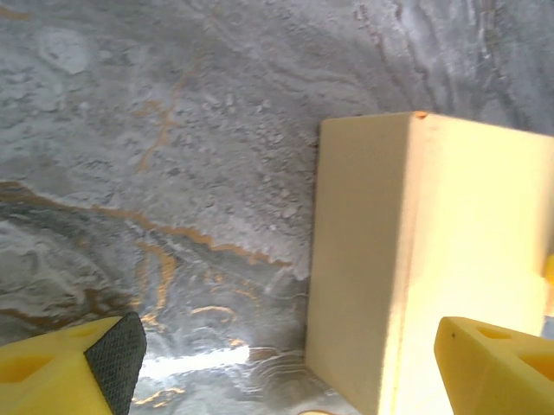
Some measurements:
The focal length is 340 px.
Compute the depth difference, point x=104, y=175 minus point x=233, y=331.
-30 mm
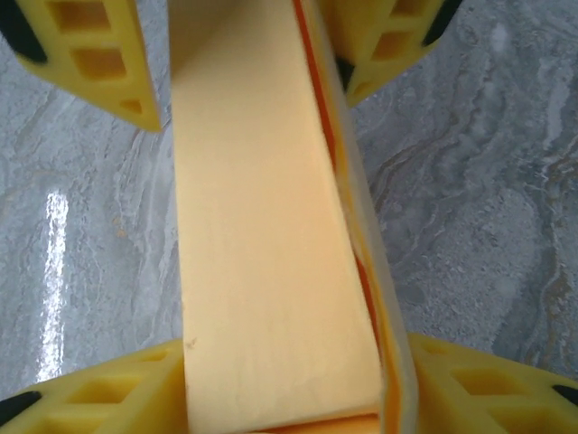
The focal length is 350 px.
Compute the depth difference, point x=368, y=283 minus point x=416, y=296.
-118 mm
